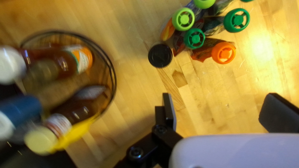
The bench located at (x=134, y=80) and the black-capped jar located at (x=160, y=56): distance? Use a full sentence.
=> The straight-line distance between the bench located at (x=134, y=80) and the black-capped jar located at (x=160, y=56) is 149mm.
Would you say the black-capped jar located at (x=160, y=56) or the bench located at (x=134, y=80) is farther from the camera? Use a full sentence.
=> Of the two, the black-capped jar located at (x=160, y=56) and the bench located at (x=134, y=80), the farther is the bench.
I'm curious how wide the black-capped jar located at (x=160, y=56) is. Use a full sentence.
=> The estimated width of the black-capped jar located at (x=160, y=56) is 45mm.
